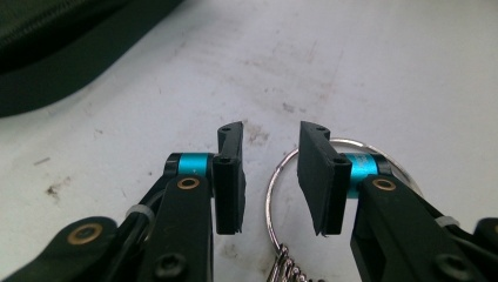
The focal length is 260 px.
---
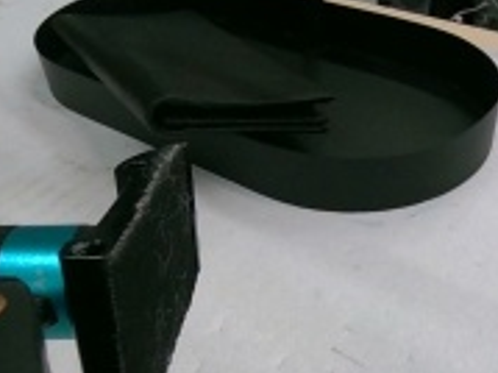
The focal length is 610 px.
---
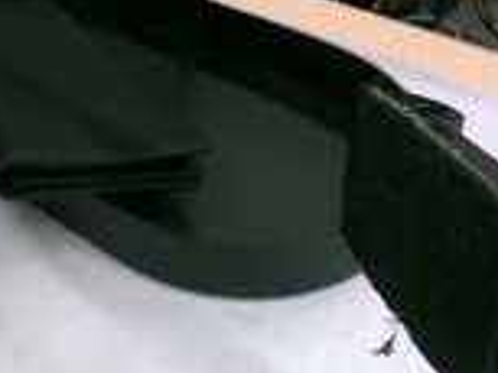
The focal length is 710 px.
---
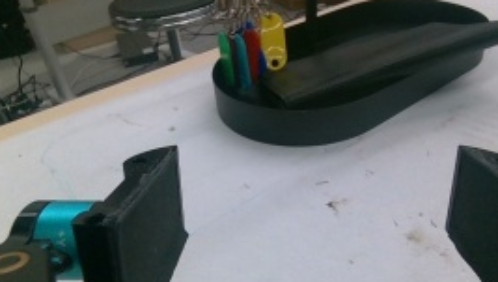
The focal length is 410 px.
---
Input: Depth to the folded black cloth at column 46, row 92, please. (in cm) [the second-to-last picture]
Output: 29.1
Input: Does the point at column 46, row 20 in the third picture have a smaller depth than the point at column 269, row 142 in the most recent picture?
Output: nope
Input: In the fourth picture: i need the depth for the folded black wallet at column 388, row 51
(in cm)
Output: 31.7
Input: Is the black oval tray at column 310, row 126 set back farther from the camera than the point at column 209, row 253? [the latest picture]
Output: yep
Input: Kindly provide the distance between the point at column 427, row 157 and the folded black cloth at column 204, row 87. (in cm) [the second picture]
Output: 10.5
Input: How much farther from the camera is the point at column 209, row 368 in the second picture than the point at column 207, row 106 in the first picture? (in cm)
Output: 4.0
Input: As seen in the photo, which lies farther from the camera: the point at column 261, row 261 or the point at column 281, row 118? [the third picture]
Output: point at column 281, row 118
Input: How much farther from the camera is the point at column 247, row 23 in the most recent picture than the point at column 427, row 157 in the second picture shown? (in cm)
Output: 8.5
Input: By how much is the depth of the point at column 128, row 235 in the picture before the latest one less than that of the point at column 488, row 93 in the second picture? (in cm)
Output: 5.1
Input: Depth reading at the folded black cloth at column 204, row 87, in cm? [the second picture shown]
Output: 28.1
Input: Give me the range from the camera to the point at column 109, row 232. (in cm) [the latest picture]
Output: 7.1
